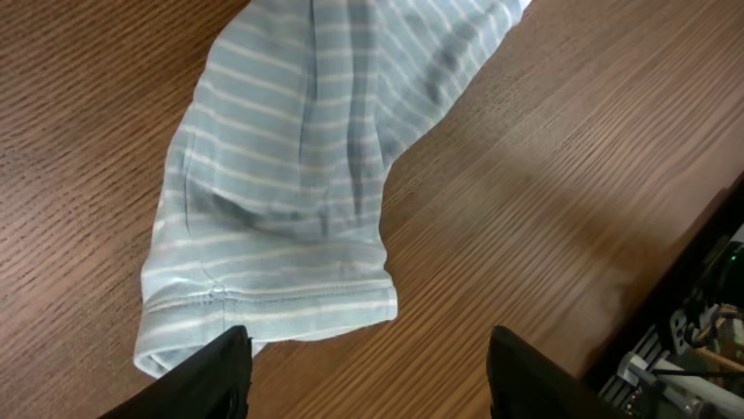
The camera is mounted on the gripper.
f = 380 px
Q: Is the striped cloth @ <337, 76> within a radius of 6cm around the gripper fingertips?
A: no
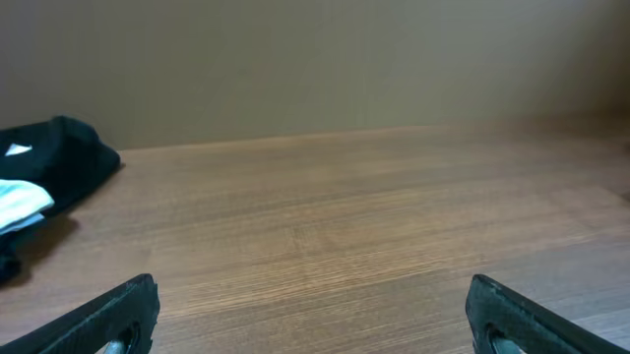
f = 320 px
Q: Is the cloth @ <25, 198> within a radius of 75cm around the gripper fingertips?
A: yes
